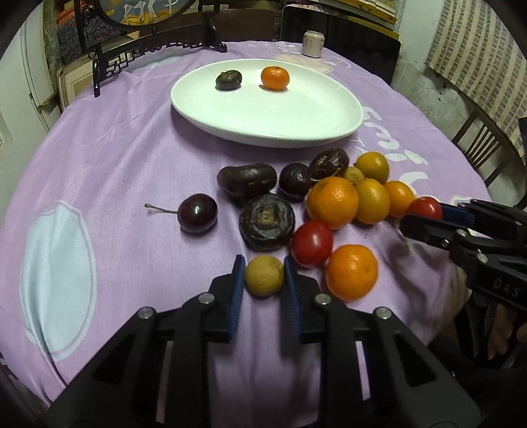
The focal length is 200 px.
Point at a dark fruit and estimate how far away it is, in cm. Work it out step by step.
Position in the image: (266, 217)
Edge pixels: (239, 223), (294, 221)
Size in pixels = √((294 - 239)² + (223 - 221)²) = 55 px
Real size ≈ 3.7 cm
Distance from the camera = focal length × real size / size in pixels = 200 × 3.7 / 55 = 13.5 cm
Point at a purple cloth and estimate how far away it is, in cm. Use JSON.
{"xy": [99, 257], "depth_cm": 11.7}
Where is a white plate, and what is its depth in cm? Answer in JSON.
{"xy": [315, 112], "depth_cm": 25.0}
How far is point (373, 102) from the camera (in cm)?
31.8
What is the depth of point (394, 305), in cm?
11.9
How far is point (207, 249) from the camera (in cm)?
13.7
